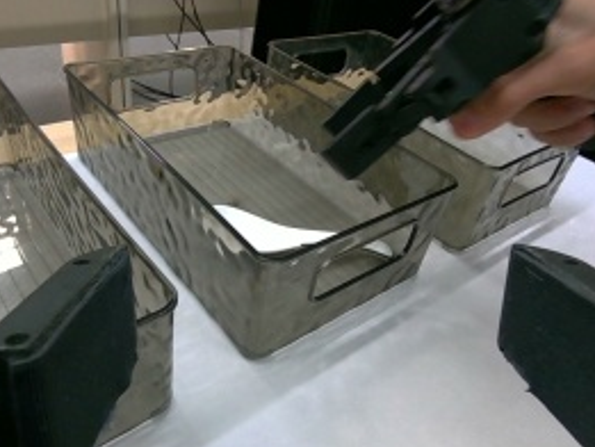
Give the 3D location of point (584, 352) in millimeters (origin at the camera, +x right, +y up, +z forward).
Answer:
(44, -20, 76)

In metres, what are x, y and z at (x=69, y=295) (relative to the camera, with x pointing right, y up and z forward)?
(-0.035, -0.011, 0.073)

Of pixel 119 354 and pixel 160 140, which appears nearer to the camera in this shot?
pixel 119 354

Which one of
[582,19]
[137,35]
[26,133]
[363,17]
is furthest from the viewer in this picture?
[137,35]

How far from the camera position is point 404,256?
31.7cm

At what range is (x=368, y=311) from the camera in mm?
317

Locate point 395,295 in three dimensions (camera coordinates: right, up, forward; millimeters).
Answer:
(65, -48, 333)

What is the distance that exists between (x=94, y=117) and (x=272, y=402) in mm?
233

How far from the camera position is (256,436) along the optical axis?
0.24 m

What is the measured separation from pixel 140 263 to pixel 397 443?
0.15 meters

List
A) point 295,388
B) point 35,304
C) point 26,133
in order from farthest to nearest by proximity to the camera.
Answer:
point 26,133 > point 295,388 > point 35,304

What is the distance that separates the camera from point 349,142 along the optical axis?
25.9 cm

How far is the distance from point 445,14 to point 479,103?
0.06 metres

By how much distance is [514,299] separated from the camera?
0.09 m

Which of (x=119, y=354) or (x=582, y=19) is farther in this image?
(x=582, y=19)

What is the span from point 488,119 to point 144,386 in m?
0.20

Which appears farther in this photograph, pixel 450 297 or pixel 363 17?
pixel 363 17

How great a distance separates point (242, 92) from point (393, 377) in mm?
296

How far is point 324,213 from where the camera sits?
393 millimetres

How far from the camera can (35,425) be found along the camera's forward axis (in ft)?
0.20

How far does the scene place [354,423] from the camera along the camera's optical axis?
251mm

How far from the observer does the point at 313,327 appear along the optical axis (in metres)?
0.29
